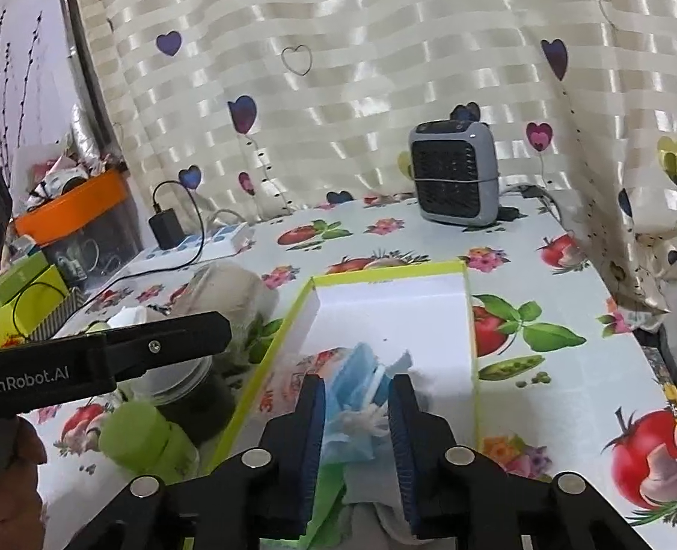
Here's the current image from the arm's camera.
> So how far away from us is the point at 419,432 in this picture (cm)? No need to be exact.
roughly 9 centimeters
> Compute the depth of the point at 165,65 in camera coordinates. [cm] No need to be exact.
roughly 55 centimeters
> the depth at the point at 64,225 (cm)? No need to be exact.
roughly 59 centimeters
